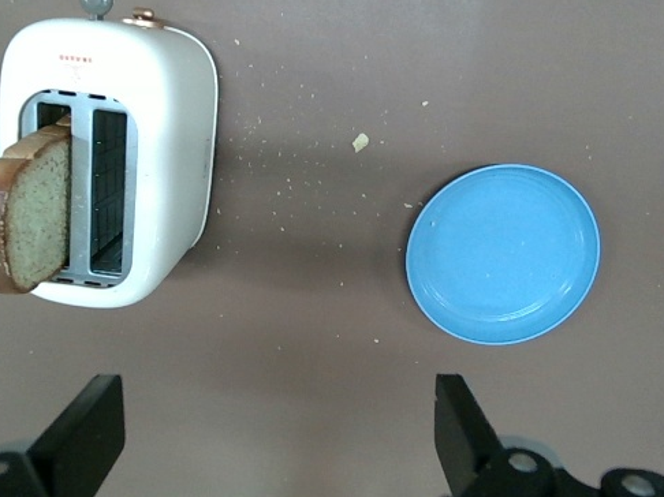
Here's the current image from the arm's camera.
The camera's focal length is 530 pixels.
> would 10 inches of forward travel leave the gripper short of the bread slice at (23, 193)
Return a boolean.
false
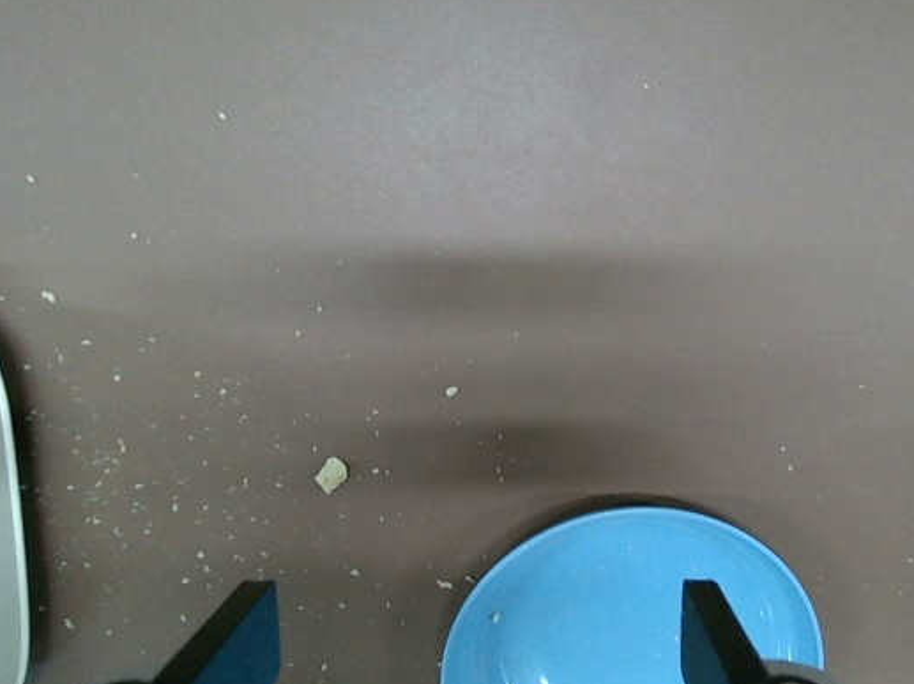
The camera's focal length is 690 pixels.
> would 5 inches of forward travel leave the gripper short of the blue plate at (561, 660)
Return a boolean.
true
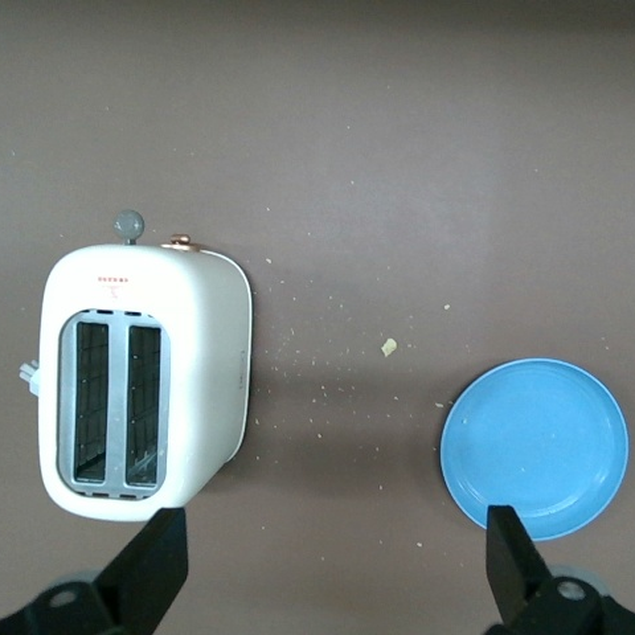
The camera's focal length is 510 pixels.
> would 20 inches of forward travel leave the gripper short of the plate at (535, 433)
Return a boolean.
false
